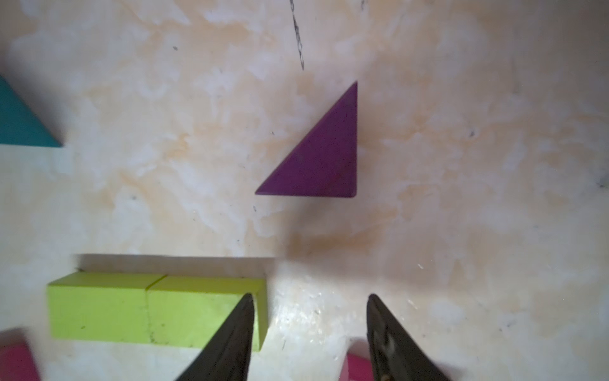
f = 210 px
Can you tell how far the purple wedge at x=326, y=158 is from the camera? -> approx. 8.4 cm
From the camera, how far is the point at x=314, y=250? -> approx. 11.6 cm
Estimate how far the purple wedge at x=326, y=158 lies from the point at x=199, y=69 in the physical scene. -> approx. 8.7 cm
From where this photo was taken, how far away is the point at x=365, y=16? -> approx. 10.5 cm
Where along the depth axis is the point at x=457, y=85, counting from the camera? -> approx. 10.4 cm
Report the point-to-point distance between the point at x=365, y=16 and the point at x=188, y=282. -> approx. 15.8 cm
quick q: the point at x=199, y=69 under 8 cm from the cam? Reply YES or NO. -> NO
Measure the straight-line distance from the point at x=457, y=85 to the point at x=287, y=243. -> approx. 11.3 cm
